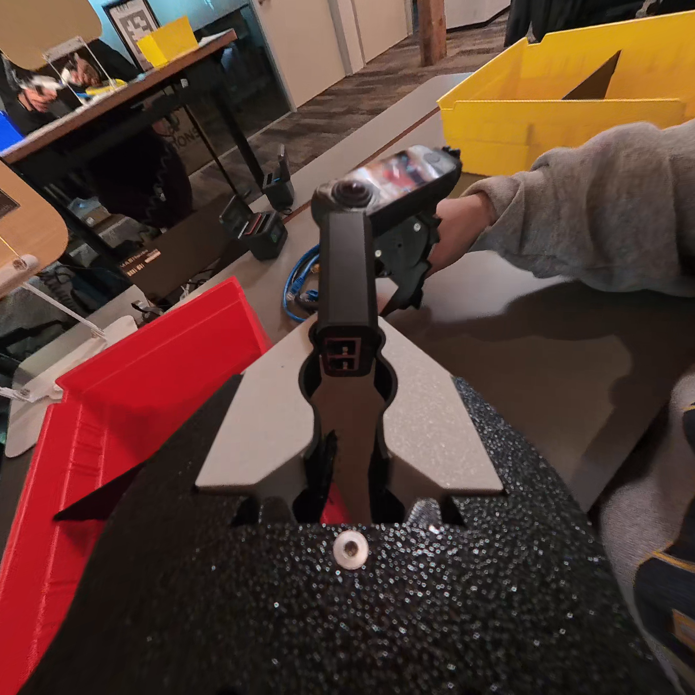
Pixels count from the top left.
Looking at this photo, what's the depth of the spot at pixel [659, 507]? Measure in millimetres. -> 167
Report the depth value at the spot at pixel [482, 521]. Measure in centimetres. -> 5.7
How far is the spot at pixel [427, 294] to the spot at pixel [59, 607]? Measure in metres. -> 0.410
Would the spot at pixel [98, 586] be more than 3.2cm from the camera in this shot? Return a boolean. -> true
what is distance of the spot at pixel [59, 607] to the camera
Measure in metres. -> 0.197
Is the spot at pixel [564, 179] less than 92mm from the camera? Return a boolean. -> false
